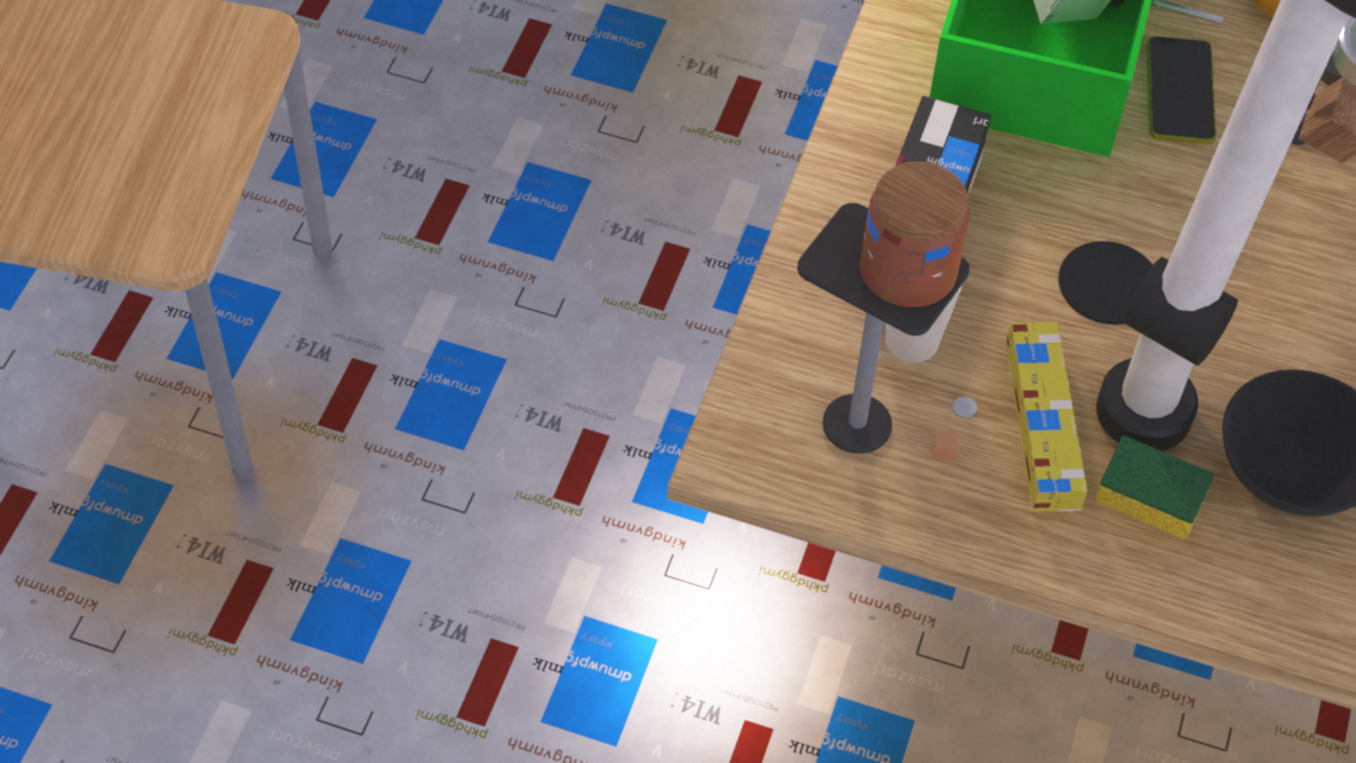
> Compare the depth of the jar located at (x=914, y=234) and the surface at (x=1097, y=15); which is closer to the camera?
The jar located at (x=914, y=234)
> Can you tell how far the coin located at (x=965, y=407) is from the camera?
7.2 ft
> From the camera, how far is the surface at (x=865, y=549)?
6.9 ft
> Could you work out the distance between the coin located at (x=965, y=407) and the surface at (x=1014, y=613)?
2.5 ft
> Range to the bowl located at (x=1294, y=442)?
7.1 ft
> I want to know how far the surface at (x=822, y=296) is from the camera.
7.4 ft
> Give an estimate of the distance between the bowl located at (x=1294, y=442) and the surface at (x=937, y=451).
1.2 ft
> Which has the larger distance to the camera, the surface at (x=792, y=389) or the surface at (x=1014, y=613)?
The surface at (x=1014, y=613)
